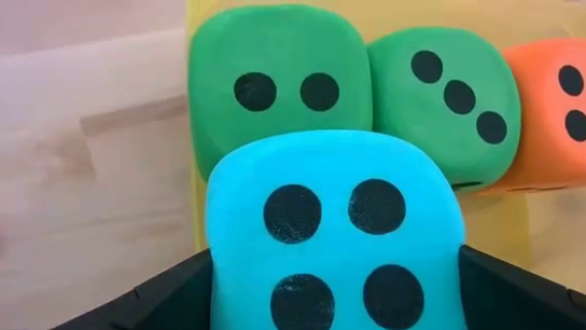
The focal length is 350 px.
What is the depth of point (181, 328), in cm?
7.6
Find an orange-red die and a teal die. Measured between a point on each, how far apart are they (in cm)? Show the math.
Orange-red die: at (569, 108), depth: about 17.3 cm
Teal die: at (335, 250), depth: about 9.3 cm
Difference in the image plane: about 13.7 cm
Depth difference = 17.3 - 9.3 = 8.0 cm
Straight-line distance = sqrt(difference in the image plane^2 + depth difference^2) = sqrt(13.7^2 + 8.0^2) = 15.9 cm
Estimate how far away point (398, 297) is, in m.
0.093
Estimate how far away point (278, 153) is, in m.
0.097
